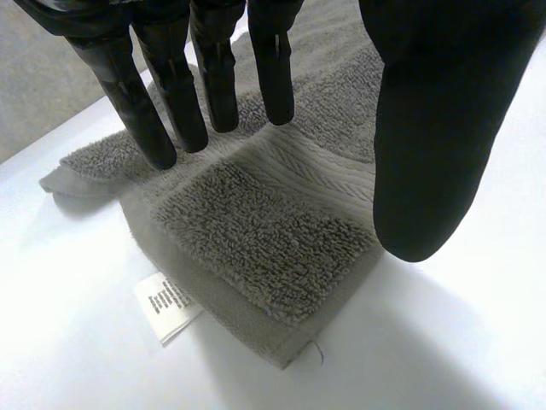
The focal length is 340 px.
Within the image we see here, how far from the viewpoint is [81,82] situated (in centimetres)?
61.2

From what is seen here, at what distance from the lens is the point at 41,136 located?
612 mm

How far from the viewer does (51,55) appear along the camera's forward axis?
57.5 cm

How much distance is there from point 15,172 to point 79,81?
208 mm

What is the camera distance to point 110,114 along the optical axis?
53.8 cm

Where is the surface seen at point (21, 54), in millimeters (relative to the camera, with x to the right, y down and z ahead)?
(-421, -257, 555)

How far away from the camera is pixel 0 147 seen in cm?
59.3

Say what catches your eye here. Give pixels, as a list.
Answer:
- white label [166,304]

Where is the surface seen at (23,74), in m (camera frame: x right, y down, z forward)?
(-0.427, -0.227, 0.566)

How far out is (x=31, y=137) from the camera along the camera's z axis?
1.996 feet

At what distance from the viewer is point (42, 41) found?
56.0cm

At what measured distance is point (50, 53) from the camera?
57.2 cm
